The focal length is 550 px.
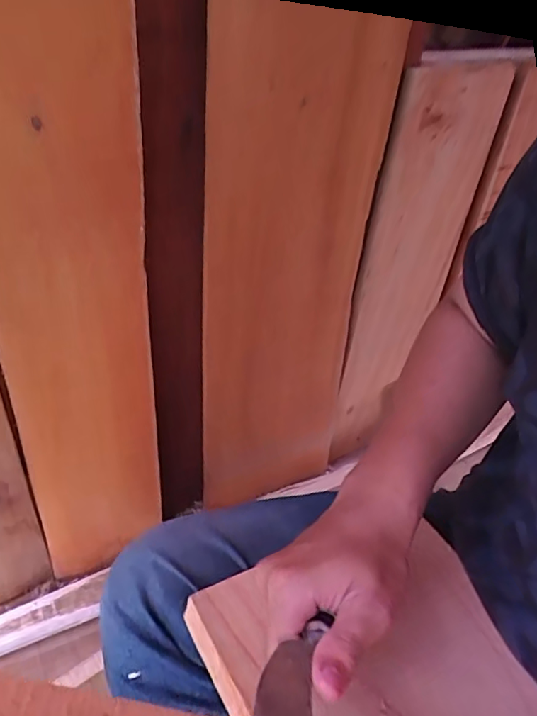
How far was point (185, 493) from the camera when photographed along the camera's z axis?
64.1cm

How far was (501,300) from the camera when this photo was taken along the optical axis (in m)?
0.346

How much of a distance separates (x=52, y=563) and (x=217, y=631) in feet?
0.978

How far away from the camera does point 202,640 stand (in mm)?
342

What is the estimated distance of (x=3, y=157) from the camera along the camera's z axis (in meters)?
0.311

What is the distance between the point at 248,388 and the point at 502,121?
375 mm

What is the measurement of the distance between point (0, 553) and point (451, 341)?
449mm

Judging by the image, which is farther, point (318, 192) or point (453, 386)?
point (318, 192)

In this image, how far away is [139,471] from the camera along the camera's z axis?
538mm

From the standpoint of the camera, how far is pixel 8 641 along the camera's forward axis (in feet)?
1.685

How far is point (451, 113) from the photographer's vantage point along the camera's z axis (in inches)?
19.75

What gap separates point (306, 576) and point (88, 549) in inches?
14.58

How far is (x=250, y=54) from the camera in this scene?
381 millimetres

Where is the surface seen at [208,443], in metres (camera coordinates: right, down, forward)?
(-0.065, 0.093, 0.598)

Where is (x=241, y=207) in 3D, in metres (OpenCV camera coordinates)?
(-0.022, -0.122, 0.443)

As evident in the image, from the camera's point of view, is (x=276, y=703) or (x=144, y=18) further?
(x=144, y=18)

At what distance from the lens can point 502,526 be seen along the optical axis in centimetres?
39.3

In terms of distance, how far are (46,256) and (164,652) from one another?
0.918ft

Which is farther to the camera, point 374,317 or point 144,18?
point 374,317

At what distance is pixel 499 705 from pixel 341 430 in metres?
0.407

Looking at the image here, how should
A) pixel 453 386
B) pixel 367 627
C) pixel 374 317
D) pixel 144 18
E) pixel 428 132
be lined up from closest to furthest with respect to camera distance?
pixel 367 627 → pixel 144 18 → pixel 453 386 → pixel 428 132 → pixel 374 317

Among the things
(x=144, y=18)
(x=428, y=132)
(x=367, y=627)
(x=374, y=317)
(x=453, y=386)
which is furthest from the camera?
(x=374, y=317)

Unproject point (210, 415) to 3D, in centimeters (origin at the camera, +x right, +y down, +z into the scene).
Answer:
(-6.2, 6.0, 57.6)
